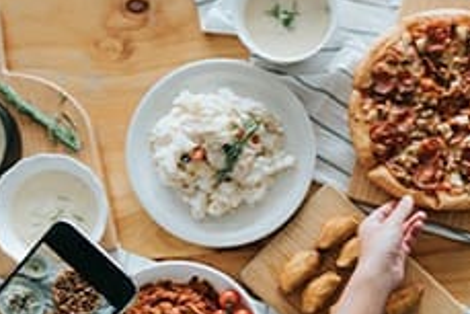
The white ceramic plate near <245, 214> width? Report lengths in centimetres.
25.8 centimetres
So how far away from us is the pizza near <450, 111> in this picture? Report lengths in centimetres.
208.2 centimetres
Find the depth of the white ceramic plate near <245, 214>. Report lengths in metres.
2.067 metres
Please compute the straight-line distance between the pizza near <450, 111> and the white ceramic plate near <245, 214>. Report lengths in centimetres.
31.9 centimetres
